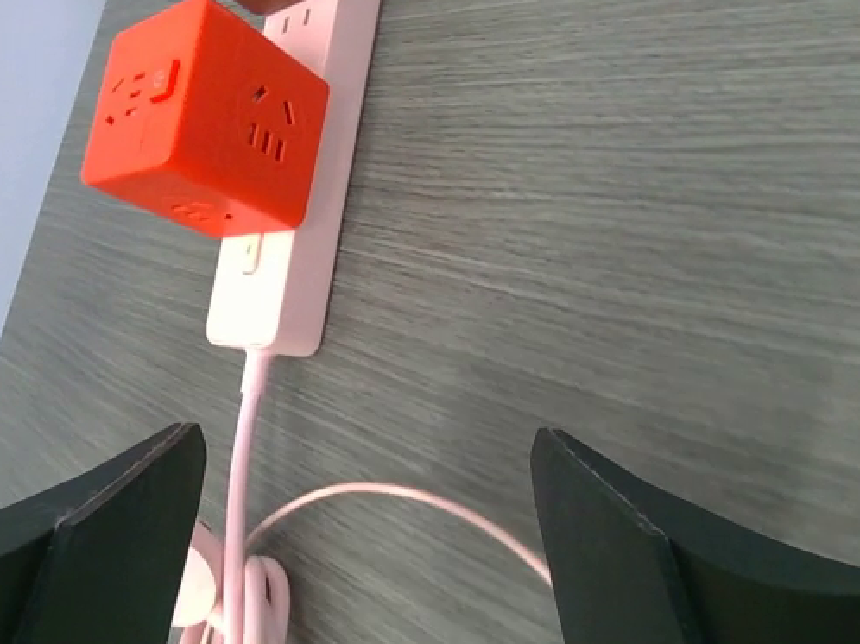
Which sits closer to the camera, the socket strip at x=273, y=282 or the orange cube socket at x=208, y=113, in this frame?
orange cube socket
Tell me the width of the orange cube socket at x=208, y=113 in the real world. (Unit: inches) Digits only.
3.1
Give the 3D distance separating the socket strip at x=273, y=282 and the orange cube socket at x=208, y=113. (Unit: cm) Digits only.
6.6
